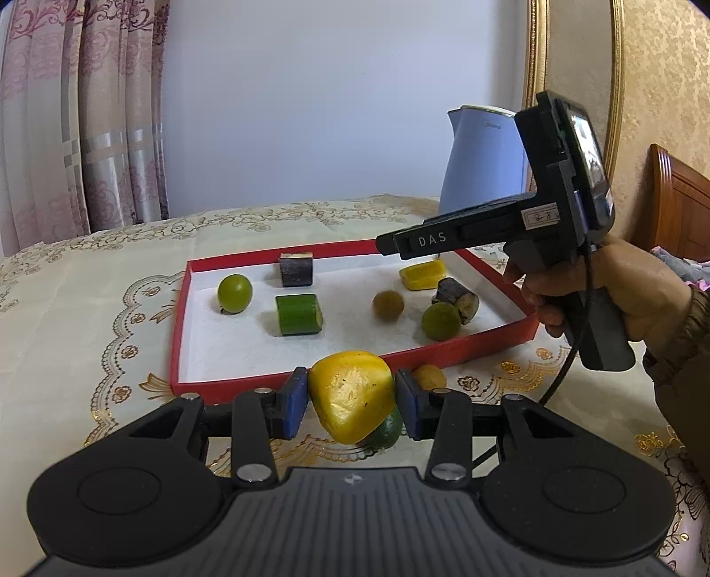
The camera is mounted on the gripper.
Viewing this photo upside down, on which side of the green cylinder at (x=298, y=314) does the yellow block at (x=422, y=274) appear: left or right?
Left.
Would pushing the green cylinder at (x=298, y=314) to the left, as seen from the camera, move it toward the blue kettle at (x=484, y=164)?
No.
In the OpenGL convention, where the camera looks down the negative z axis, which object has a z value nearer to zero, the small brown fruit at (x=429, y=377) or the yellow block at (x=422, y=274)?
The small brown fruit.
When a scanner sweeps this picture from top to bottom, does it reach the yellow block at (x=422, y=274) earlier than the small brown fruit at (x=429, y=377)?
Yes.
